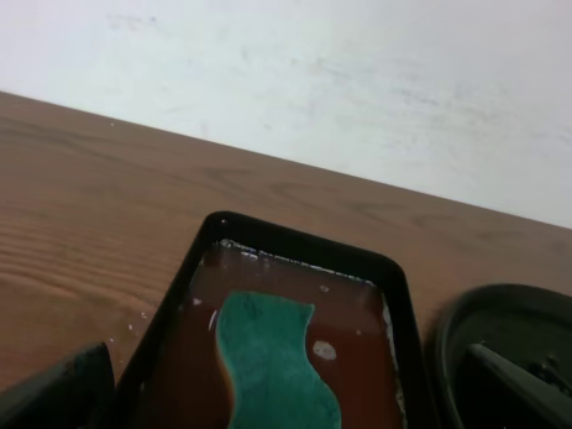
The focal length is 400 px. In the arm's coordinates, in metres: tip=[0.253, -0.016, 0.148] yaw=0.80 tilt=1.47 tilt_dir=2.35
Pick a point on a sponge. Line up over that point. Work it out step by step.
Sponge: at (277, 370)
Where the gripper would land: below the picture
Gap right in the picture ≈ 0.033 m
Gap up in the picture ≈ 0.107 m
Picture right, in the arm's axes = (cos(yaw), sin(yaw)) = (cos(0.80), sin(0.80)) = (0.697, 0.717)
Picture up, in the arm's axes = (-sin(yaw), cos(yaw)) = (-0.717, 0.697)
Move = gap right × picture right + gap up × picture up = 0.033 × (0.697, 0.717) + 0.107 × (-0.717, 0.697) = (-0.054, 0.098) m
Goal = tip + move = (0.253, -0.016) + (-0.054, 0.098) = (0.199, 0.082) m
Distance to move = √((-0.054)² + 0.098²) = 0.112 m
Lined up to begin with (within 0.02 m)? 0.112 ≥ 0.02, so no
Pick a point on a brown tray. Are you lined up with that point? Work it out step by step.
Brown tray: at (295, 235)
Where the gripper would land: below the picture
Gap right in the picture ≈ 0.044 m
Gap up in the picture ≈ 0.253 m
Picture right, in the arm's axes = (cos(yaw), sin(yaw)) = (cos(0.80), sin(0.80)) = (0.697, 0.717)
Picture up, in the arm's axes = (-sin(yaw), cos(yaw)) = (-0.717, 0.697)
Move = gap right × picture right + gap up × picture up = 0.044 × (0.697, 0.717) + 0.253 × (-0.717, 0.697) = (-0.151, 0.208) m
Goal = tip + move = (0.253, -0.016) + (-0.151, 0.208) = (0.102, 0.192) m
Distance to move = √((-0.151)² + 0.208²) = 0.257 m
Lined up (within 0.02 m)? 0.257 ≥ 0.02, so no
